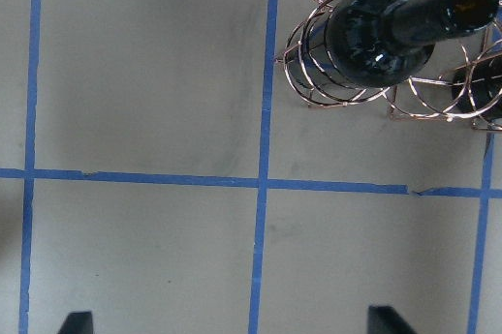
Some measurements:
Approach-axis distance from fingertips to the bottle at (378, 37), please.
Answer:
5.0 in.
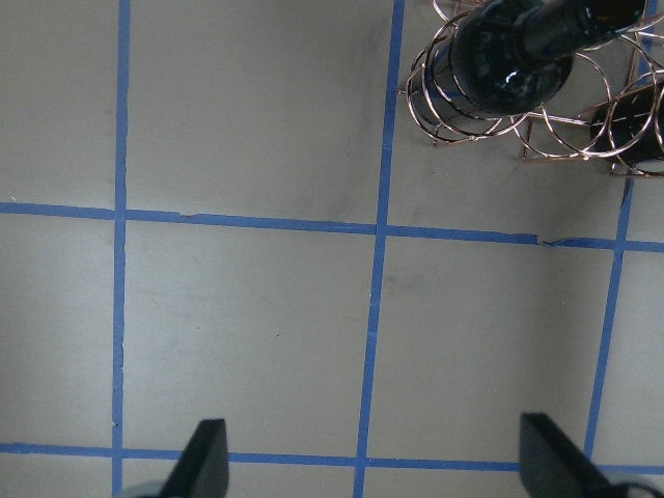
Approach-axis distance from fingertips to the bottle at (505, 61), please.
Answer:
4.5 in.
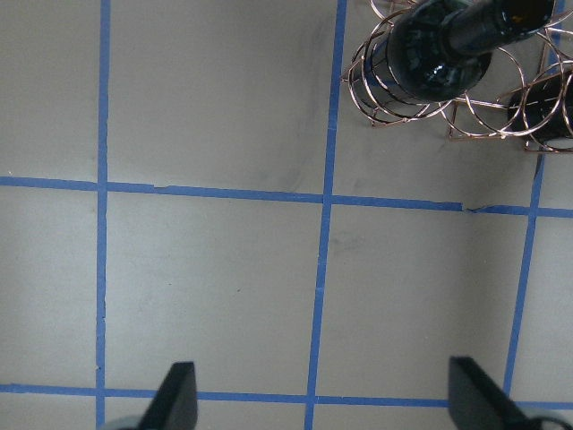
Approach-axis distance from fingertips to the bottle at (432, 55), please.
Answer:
4.5 in.
